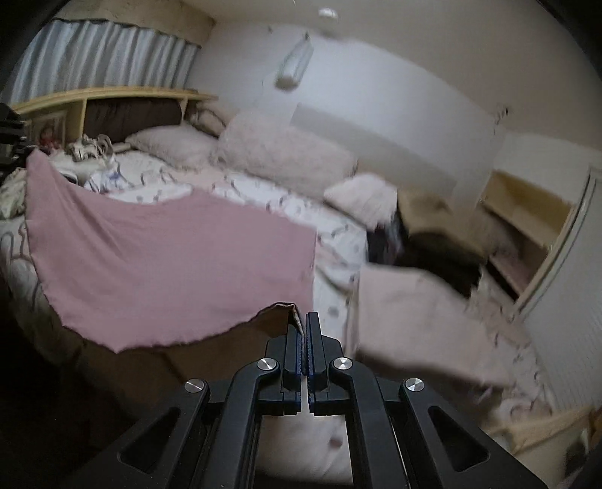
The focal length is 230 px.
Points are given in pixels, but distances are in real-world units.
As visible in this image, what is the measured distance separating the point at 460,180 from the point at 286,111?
1.248 metres

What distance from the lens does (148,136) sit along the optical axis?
0.799 metres

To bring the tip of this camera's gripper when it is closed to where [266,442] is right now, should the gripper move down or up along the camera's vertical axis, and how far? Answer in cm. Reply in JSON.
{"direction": "down", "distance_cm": 20.4}

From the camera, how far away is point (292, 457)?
221 mm

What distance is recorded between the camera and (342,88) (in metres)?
1.124

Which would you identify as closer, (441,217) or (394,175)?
(441,217)

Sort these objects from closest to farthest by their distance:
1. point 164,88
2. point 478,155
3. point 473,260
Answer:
point 473,260
point 164,88
point 478,155

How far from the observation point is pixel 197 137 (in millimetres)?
1042

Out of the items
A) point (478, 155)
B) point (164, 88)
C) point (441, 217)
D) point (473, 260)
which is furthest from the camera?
point (478, 155)

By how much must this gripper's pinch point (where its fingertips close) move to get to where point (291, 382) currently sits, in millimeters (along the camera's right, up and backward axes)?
(-5, -5, 60)

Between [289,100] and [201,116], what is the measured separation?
1.794 feet

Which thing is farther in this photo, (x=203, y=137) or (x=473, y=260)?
(x=203, y=137)

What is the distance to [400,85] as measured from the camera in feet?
3.422

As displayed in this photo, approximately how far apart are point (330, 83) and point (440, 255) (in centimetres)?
124.9

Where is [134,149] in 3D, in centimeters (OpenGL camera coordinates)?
(-80.4, 52.3, -79.8)

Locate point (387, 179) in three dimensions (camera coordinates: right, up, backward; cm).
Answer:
(54.3, 50.8, -135.9)

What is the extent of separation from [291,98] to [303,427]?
1549mm

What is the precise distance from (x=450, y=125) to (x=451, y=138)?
0.095 metres

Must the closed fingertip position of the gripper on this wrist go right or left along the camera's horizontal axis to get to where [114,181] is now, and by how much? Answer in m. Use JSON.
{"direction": "left", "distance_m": 0.693}

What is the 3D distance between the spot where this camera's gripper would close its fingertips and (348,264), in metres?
0.590

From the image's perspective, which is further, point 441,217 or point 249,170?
point 249,170

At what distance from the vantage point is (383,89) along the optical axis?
3.549 feet

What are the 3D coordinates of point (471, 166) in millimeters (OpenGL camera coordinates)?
(1160, 637, -1197)

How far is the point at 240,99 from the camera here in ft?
4.017

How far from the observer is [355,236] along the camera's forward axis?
89.3 cm

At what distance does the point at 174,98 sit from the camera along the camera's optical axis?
0.917m

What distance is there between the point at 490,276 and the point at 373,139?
109.2cm
